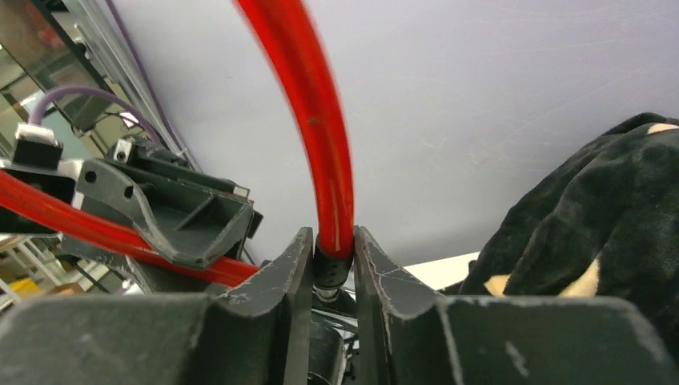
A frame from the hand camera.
Q: Distance from the end of the fingers to the plush cloth at 583,242, please. No need to be exact.
A: 29 cm
